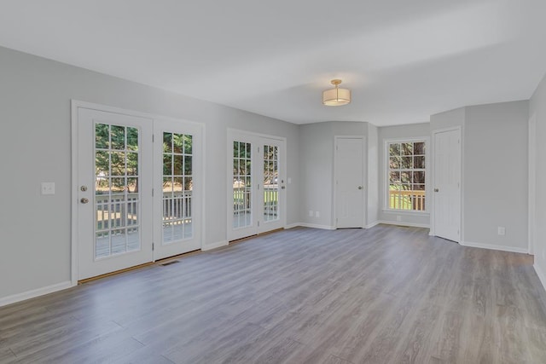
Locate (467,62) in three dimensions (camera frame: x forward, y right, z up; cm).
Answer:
(318, 209, 128)

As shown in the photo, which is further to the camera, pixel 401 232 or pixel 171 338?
pixel 401 232

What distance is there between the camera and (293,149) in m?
7.00

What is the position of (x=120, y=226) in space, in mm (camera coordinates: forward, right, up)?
(3799, -1950, -568)

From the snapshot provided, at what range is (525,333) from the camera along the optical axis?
233 centimetres

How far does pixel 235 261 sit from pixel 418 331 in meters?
2.54

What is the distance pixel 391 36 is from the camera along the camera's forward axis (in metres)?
2.58

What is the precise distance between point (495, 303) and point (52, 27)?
4.73 metres

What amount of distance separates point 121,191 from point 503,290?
4.61m

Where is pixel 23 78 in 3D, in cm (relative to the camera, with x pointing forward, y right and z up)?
(297, -250, 103)

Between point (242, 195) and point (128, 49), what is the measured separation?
3.29 m

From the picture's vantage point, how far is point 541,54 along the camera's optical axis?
2977 mm

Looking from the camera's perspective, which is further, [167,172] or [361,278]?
[167,172]

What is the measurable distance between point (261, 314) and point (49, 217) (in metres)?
2.47

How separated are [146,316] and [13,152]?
2077 millimetres

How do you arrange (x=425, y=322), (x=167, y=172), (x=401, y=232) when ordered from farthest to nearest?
(x=401, y=232) → (x=167, y=172) → (x=425, y=322)

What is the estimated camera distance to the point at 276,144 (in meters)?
6.48

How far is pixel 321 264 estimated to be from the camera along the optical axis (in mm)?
4105

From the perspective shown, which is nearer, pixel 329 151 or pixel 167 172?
pixel 167 172

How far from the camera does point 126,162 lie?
384 centimetres

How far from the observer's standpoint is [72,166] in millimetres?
3314

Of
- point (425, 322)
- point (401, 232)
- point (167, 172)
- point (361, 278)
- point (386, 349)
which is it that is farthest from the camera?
point (401, 232)

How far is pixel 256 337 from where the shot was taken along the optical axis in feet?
7.51
